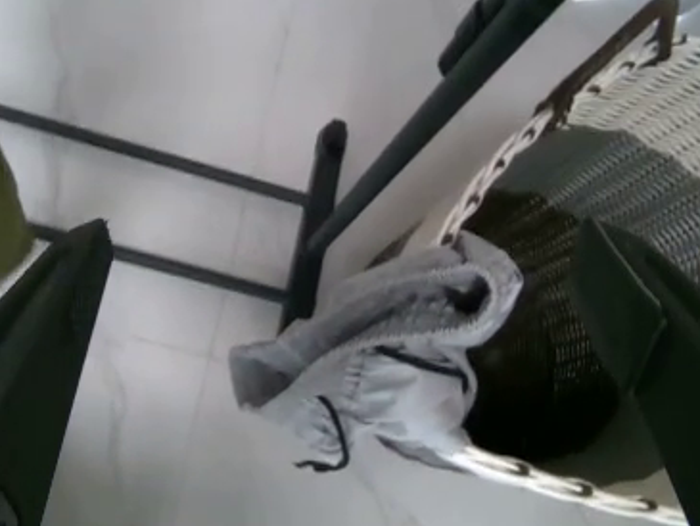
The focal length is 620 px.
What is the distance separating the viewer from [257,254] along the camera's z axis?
0.836 meters

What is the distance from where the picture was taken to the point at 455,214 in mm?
425

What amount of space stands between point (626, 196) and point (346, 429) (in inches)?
20.50

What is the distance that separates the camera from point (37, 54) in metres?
0.812

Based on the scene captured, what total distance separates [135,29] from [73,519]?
66.0 cm

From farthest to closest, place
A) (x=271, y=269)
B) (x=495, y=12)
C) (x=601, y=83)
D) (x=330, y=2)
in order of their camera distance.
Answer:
(x=330, y=2), (x=271, y=269), (x=601, y=83), (x=495, y=12)

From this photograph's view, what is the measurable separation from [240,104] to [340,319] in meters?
0.582

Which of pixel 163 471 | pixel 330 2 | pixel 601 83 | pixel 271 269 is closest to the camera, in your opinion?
pixel 601 83

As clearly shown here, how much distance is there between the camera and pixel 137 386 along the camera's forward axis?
742 mm

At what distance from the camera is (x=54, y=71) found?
2.669 feet

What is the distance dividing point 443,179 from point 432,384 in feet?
2.022

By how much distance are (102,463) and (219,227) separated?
0.330m

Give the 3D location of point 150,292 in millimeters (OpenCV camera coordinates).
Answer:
(-257, 38, 775)

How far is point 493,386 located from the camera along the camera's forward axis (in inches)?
34.92

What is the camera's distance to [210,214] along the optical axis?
83.0 cm

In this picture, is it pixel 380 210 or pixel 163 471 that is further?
pixel 380 210

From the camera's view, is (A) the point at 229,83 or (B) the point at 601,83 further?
(A) the point at 229,83

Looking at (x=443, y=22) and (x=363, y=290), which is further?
(x=443, y=22)

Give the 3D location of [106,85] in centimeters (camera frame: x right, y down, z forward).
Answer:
(-34.1, -24.8, 83.2)

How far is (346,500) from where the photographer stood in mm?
787

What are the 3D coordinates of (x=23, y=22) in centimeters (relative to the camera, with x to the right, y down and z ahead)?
(-45.7, -33.8, 81.9)

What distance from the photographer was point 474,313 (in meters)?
0.362

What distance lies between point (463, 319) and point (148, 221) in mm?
555
